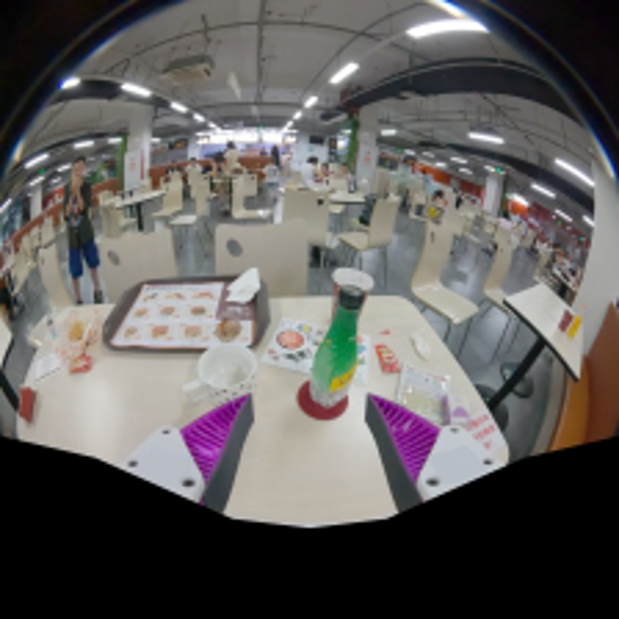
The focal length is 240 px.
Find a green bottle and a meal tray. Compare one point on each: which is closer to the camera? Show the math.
Green bottle: pixel (332, 368), depth ≈ 29.5 cm
Meal tray: pixel (258, 305), depth ≈ 55.5 cm
Compare the depths: 29.5 < 55.5
Closer: green bottle
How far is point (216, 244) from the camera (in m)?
0.77
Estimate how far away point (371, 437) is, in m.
0.34
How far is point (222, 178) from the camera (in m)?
3.69
